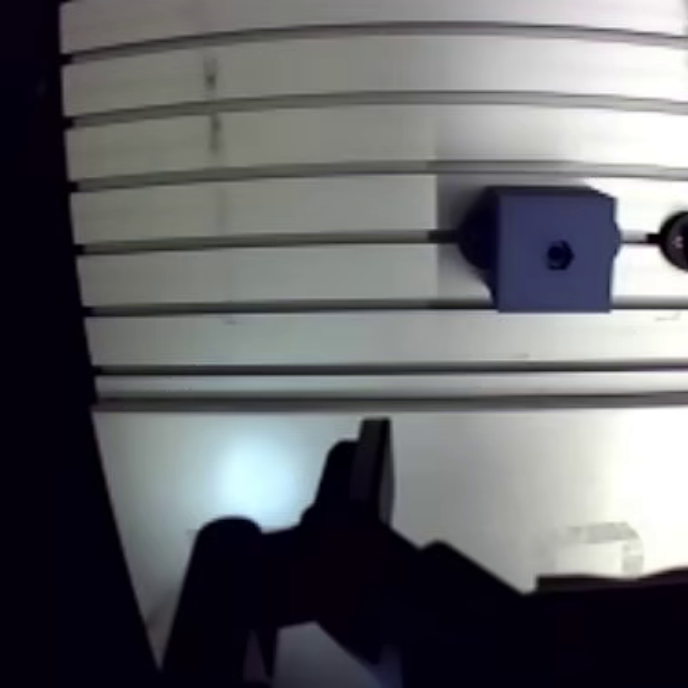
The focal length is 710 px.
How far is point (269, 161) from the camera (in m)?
0.474
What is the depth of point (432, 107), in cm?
46.6
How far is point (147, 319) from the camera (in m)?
0.509
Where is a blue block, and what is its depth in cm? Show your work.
Location: (537, 233)
Opposite edges: (538, 187), (538, 311)
Apparent size = 311 - 187 = 124 px
Real size: about 7.9 cm
Depth = focal length * real size / apparent size = 710 * 7.9 / 124 = 45.2 cm
